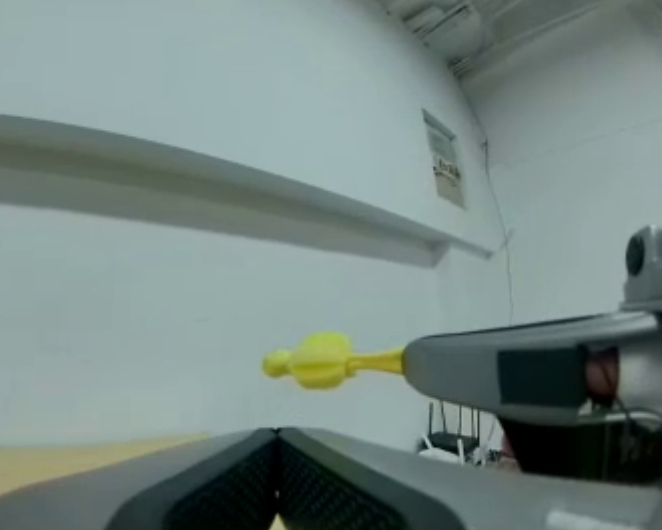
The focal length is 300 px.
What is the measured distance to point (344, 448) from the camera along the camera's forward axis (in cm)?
8.8

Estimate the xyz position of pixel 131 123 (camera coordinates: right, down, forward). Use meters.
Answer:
(-0.451, -0.342, 0.572)

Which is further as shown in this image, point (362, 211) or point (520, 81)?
point (520, 81)

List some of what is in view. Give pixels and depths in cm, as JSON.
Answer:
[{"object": "brush", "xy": [317, 360], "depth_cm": 15.4}]

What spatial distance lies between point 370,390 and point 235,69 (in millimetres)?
1303

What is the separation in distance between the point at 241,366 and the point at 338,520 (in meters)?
0.87

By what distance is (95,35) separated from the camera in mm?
518

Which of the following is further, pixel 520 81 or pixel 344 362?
pixel 520 81

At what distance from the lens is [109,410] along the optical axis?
1.886 feet

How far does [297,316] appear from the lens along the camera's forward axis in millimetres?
1041

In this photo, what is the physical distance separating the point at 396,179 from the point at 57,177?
123.0 centimetres

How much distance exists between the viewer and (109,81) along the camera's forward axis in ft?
1.78

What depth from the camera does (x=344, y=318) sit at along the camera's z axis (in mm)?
1200

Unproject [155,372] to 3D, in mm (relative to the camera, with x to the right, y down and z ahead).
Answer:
(-450, 286, 677)

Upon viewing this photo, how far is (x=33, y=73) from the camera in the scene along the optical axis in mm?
410

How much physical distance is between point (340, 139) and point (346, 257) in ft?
1.52

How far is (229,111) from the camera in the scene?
77.3 centimetres
